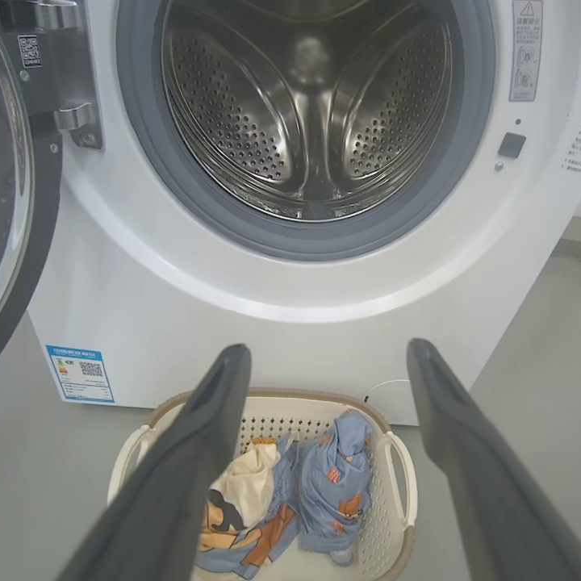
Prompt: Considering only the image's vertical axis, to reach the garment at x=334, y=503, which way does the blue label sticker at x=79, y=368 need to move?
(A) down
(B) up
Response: (A)

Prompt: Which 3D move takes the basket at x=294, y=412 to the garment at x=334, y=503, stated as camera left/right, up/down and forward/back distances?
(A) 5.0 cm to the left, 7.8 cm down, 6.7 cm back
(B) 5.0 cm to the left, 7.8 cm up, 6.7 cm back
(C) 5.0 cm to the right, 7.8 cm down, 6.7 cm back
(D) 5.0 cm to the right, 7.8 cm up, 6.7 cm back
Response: (C)

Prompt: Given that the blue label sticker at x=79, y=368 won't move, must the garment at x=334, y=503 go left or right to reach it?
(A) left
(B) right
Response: (A)

